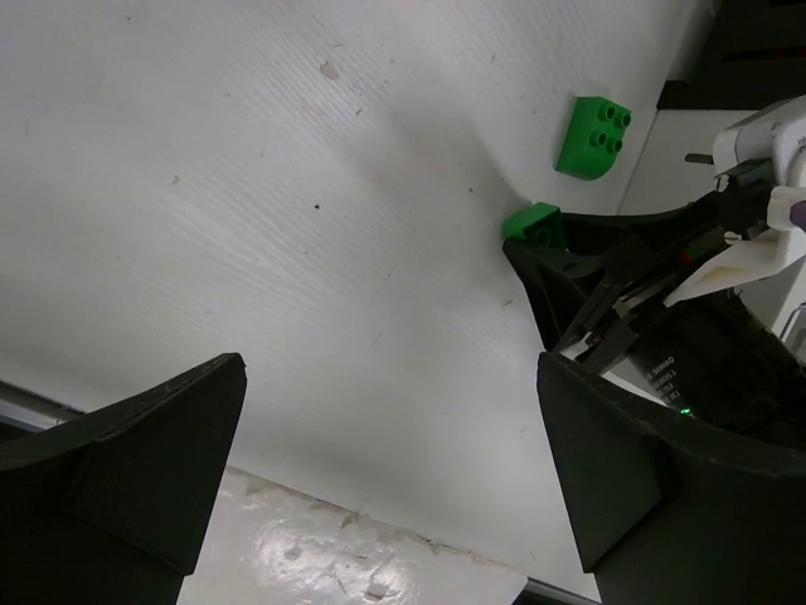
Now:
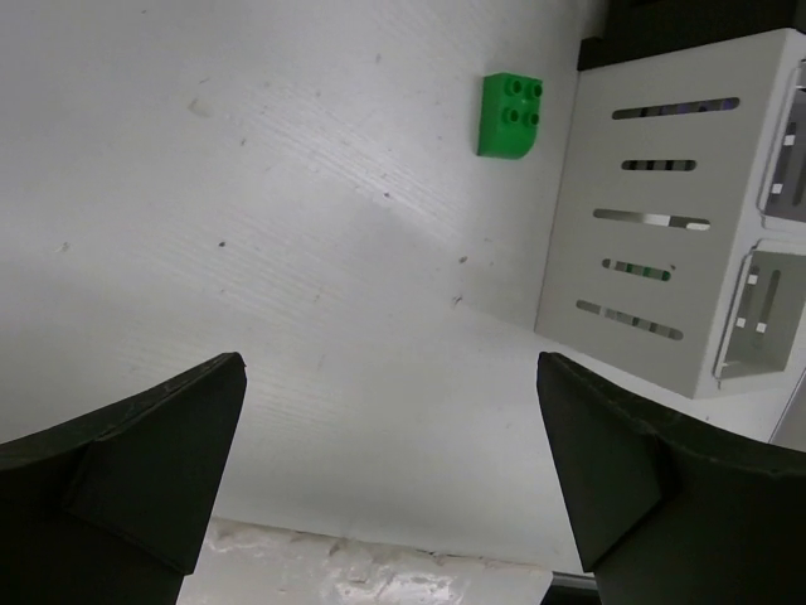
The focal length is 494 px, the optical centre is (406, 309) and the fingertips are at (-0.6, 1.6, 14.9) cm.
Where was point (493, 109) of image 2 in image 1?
[584, 129]
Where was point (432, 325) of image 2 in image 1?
[480, 323]
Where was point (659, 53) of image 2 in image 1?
[735, 109]
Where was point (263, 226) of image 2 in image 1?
[358, 196]
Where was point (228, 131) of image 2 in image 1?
[348, 98]
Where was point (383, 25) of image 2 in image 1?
[505, 28]
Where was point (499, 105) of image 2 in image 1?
[591, 127]
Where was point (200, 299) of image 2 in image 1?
[285, 256]
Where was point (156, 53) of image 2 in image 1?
[303, 8]
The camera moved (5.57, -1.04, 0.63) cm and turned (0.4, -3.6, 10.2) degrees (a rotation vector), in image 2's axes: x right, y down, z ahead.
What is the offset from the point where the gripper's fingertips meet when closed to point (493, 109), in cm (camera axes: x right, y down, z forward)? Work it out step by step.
In image 1: (584, 129)
Lens distortion: small
With the camera's turn undone = (584, 129) rotated by (-0.4, 3.6, -10.2) degrees = (584, 97)
Shift in x = 584 - 493 = 91 px
Pixels from centre = 584 - 406 = 178 px
Depth = (focal length · move right - pixels from centre · move ahead) / shift = (494 · 5.57 - 178 · 0.63) / 91 = (2751.58 - 112.14) / 91 = 2639.44 / 91 = 29.0 cm
Right of the camera = (x - centre x) · depth / focal length = (493 - 406) · 29.0 / 494 = 5.1 cm
Down from the camera = (y - centre y) · depth / focal length = (109 - 309) · 29.0 / 494 = -11.7 cm
Offset = (right, down, depth) - fingertips = (5.1, -11.7, 29.0) - (-0.6, 1.6, 14.9) = (5.7, -13.3, 14.1) cm
Between the fingers? no
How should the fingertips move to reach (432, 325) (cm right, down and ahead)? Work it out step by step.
In image 1: (480, 323)
Lens distortion: small
With the camera's turn undone = (480, 323) rotated by (-0.4, 3.6, -10.2) degrees = (514, 310)
Shift in x = 514 - 432 = 82 px
Pixels from centre = 514 - 406 = 108 px
Depth = (focal length · move right - pixels from centre · move ahead) / shift = (494 · 5.57 - 108 · 0.63) / 82 = (2751.58 - 68.04) / 82 = 2683.54 / 82 = 32.7 cm
Right of the camera = (x - centre x) · depth / focal length = (432 - 406) · 32.7 / 494 = 1.7 cm
Down from the camera = (y - centre y) · depth / focal length = (325 - 309) · 32.7 / 494 = 1.1 cm
Offset = (right, down, depth) - fingertips = (1.7, 1.1, 32.7) - (-0.6, 1.6, 14.9) = (2.3, -0.5, 17.8) cm
Between the fingers? no
